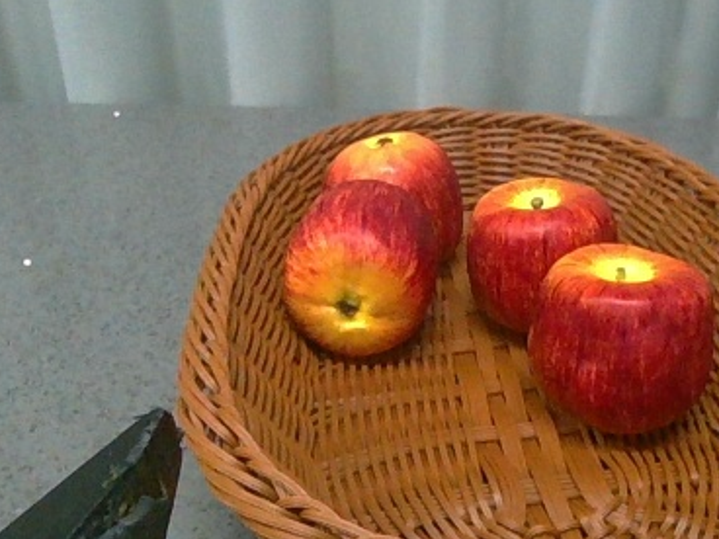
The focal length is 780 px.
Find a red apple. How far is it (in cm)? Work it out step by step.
Location: (360, 254)
Endpoints: (360, 180), (360, 356)
Size in pixels = 356 − 180 = 176 px
Actual size ≈ 7.5 cm
Depth = focal length × actual size ÷ size in pixels = 780 × 7.5 ÷ 176 = 33.2 cm
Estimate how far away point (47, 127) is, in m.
0.619
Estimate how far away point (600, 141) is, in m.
0.437
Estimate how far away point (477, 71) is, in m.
0.678
